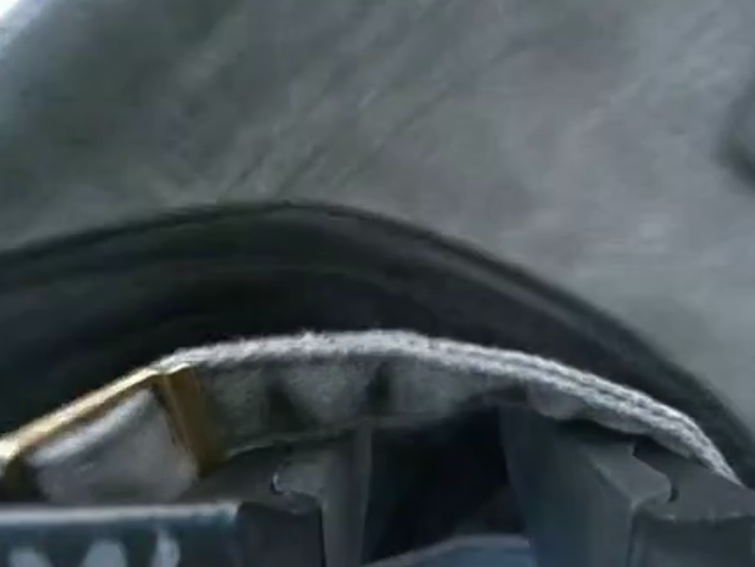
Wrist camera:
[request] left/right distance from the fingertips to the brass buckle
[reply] 0.037 meters left.
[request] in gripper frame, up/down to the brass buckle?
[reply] 0.019 meters up.
